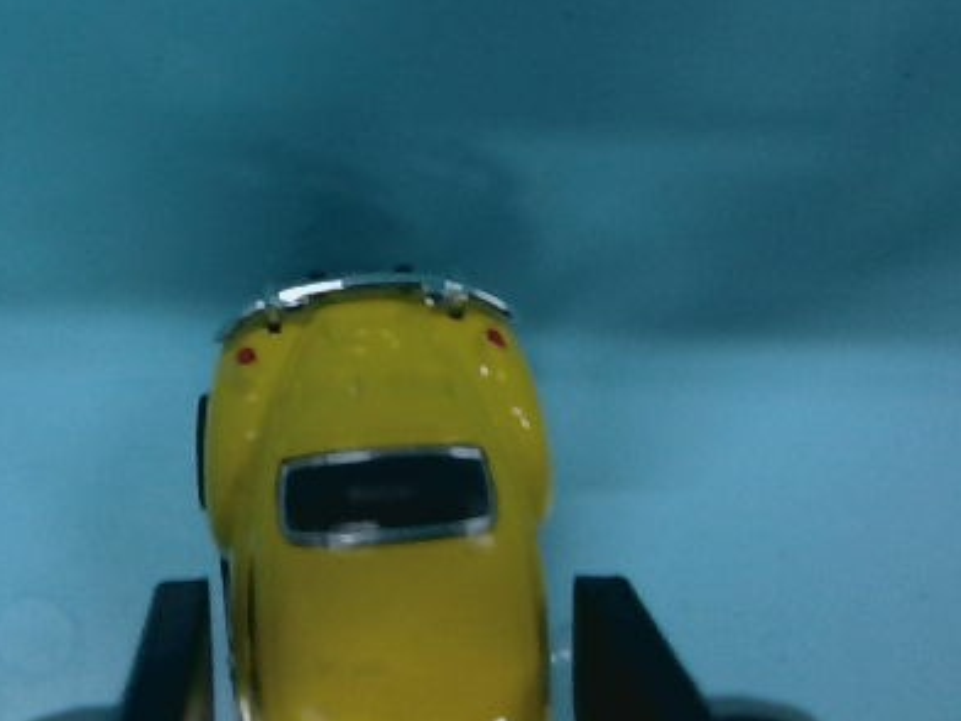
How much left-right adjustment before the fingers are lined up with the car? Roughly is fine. Left: 4 mm.
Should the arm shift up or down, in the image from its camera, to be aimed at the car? Up.
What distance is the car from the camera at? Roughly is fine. Approx. 128 mm.
